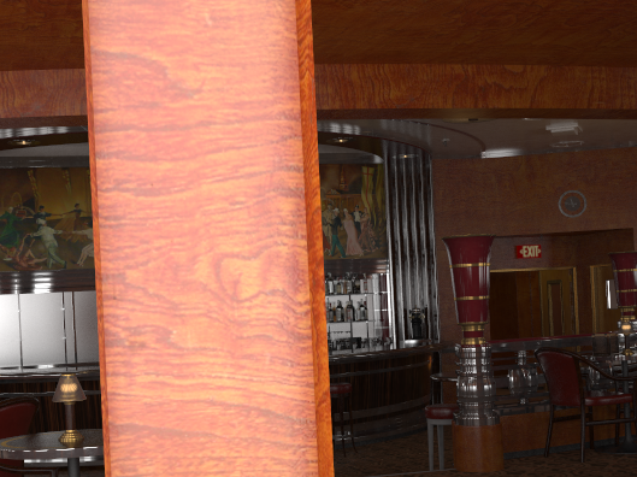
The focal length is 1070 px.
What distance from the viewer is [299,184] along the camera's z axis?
86.1 inches

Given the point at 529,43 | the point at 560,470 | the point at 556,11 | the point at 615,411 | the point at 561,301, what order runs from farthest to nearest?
the point at 561,301
the point at 615,411
the point at 560,470
the point at 529,43
the point at 556,11

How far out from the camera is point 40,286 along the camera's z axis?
1356 centimetres

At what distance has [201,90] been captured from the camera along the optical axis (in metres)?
2.17

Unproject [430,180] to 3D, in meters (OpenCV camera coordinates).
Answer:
(1.55, -0.80, 14.96)

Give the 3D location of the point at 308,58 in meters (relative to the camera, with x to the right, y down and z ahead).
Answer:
(-0.02, -0.35, 2.09)

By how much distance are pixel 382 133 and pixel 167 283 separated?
35.5ft

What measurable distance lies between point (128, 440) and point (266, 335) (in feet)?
1.14

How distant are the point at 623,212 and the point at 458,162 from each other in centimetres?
235

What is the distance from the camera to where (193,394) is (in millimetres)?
2122

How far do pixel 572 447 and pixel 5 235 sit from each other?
8.17 metres

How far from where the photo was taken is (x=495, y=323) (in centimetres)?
1881

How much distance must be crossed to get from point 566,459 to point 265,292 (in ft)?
19.7

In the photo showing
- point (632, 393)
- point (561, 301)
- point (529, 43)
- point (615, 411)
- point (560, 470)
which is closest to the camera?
point (529, 43)

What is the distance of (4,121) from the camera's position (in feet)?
15.1

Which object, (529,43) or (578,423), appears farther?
(578,423)

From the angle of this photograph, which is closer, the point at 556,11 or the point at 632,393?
the point at 556,11

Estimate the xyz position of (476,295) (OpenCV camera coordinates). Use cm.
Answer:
(108, 40, 738)

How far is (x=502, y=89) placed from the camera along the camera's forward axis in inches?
196

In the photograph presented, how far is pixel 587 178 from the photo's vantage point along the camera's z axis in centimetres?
1499

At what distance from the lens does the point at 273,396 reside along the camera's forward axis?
7.05 ft

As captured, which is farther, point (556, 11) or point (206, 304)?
point (556, 11)

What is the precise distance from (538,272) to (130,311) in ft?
50.2
